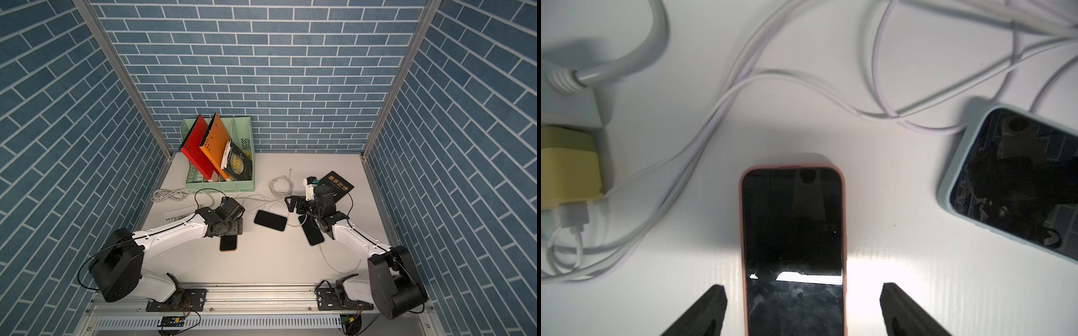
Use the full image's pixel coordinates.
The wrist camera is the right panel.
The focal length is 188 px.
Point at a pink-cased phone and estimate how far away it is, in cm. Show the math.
Position in the image: (792, 233)
Edge pixels: (741, 252), (845, 250)
Span in pixels = sqrt((845 - 741)**2 + (252 - 250)**2) = 104 px
Physical span ~ 7.1 cm
Distance = focal length * physical span / span in pixels = 188 * 7.1 / 104 = 12.8 cm
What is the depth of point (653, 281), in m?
0.139
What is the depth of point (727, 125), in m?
0.134
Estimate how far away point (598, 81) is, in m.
0.123
